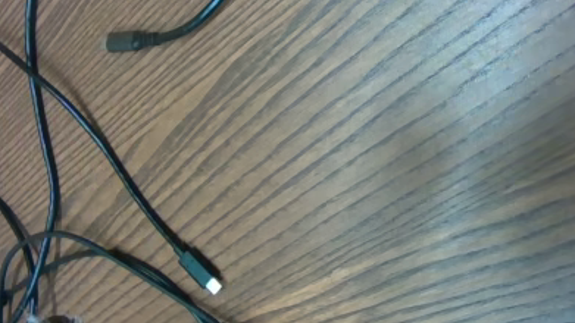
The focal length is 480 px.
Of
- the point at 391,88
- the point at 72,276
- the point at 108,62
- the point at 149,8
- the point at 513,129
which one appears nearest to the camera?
the point at 513,129

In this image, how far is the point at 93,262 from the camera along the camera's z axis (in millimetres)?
324

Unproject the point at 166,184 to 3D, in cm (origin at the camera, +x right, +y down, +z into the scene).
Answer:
(-7.0, 1.3, 28.4)

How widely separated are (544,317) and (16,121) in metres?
0.338

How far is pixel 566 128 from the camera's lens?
0.184m

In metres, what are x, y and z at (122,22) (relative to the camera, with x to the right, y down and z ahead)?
(-0.092, -0.079, 0.278)

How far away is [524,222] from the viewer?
0.198 m

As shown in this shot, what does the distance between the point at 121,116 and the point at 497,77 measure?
209 millimetres

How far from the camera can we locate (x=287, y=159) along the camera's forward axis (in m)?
0.245

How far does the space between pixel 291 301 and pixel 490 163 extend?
128mm

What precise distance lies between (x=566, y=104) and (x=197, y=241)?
203 millimetres

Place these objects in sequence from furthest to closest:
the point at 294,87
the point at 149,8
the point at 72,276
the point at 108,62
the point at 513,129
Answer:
the point at 72,276 > the point at 108,62 > the point at 149,8 > the point at 294,87 > the point at 513,129

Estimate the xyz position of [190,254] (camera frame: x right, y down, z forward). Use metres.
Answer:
(-0.055, 0.054, 0.278)

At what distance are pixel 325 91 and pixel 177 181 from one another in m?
0.106

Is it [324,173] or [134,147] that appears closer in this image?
[324,173]

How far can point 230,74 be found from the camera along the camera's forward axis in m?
0.252

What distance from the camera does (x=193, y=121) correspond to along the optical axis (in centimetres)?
26.7

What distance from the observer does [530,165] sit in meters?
0.193

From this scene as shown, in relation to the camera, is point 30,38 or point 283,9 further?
point 30,38

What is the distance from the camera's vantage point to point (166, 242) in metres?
0.293

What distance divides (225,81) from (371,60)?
8.0 cm

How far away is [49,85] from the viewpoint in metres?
0.307

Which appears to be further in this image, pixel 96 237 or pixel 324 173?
pixel 96 237
